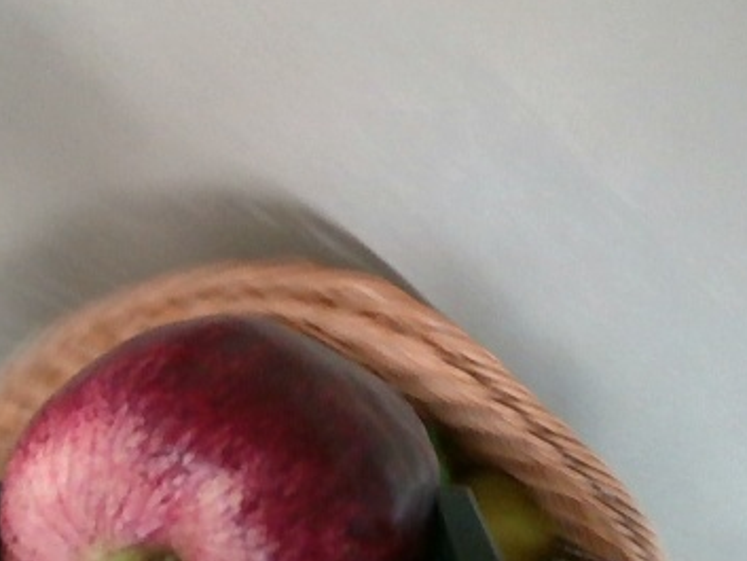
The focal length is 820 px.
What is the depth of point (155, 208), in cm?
35.0
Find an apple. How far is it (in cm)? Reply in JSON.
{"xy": [216, 500], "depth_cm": 11.4}
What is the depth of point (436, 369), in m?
0.325
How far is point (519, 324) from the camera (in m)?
0.388
